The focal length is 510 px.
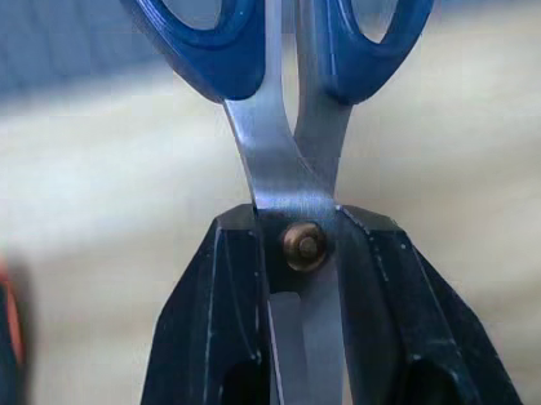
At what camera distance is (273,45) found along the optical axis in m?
0.09

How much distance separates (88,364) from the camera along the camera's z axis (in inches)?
8.39

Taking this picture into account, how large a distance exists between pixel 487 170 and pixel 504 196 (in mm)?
16

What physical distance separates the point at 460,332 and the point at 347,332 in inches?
1.01

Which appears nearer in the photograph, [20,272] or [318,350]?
[318,350]

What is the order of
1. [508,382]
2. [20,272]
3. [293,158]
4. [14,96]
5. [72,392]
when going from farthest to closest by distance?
[14,96] → [20,272] → [72,392] → [293,158] → [508,382]

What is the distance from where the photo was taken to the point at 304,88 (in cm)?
10.1

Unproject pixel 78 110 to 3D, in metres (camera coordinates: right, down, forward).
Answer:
(-0.111, -0.054, 0.289)

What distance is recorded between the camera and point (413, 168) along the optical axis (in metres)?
0.26

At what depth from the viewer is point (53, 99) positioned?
295mm

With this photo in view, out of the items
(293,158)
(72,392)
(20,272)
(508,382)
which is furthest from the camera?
(20,272)

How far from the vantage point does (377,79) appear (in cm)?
10.1

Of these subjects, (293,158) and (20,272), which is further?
(20,272)

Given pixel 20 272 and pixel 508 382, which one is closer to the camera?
pixel 508 382

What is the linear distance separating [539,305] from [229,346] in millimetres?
203

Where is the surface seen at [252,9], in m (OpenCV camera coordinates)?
(-0.003, -0.035, 0.091)

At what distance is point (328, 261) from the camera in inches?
3.89

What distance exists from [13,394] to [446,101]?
255mm

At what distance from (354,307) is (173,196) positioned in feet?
0.59

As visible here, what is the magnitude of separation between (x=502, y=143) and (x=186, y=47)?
22.9cm

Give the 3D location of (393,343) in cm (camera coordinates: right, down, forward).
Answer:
(1.6, 1.9, 6.8)

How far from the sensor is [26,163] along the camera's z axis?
270 mm

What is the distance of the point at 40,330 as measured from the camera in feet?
0.72
